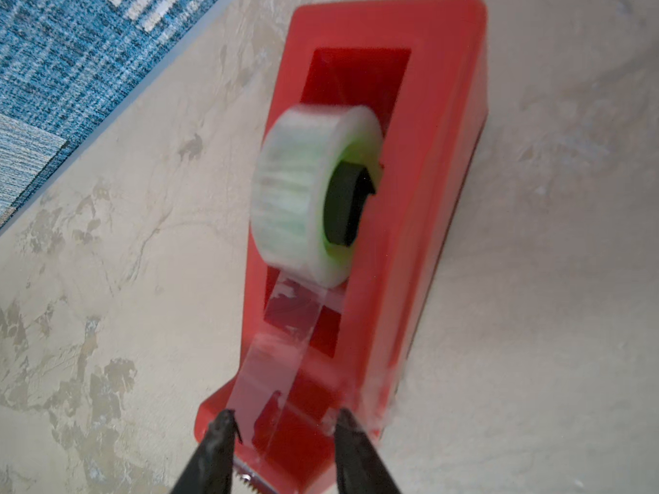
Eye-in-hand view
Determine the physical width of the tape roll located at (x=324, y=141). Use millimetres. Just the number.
32
